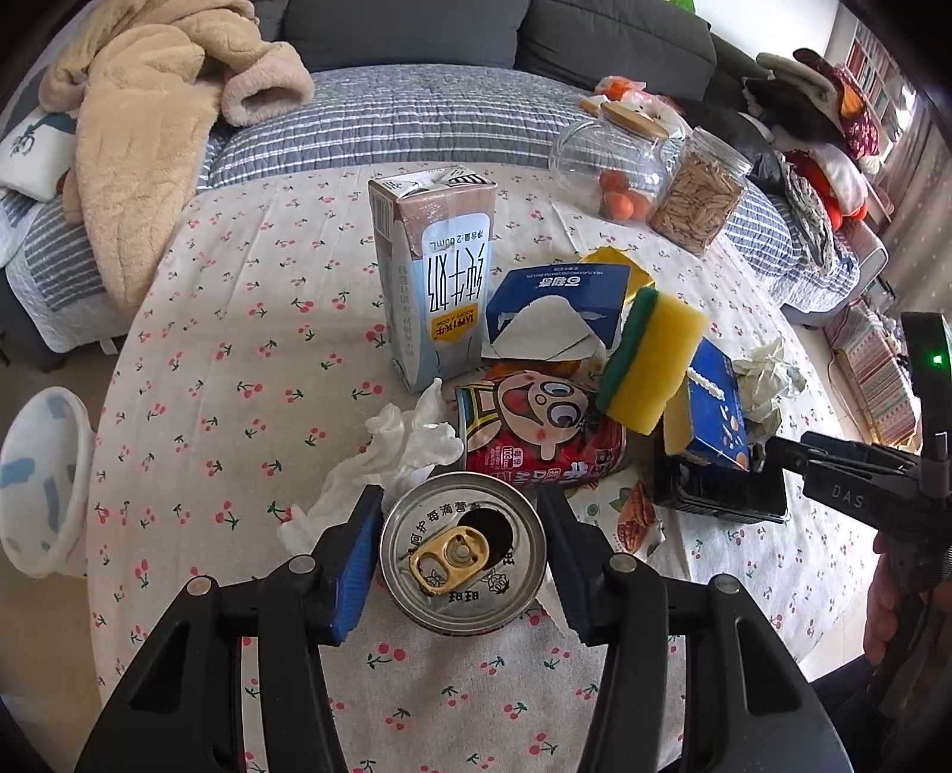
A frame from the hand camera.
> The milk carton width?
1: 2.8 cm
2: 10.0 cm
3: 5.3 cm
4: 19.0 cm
3
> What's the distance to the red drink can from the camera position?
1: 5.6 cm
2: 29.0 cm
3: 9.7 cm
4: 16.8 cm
4
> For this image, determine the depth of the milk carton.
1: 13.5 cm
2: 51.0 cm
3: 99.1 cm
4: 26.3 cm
1
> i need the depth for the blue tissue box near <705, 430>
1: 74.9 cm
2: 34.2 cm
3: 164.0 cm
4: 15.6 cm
4
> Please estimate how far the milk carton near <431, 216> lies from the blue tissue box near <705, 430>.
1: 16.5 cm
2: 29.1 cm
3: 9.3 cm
1
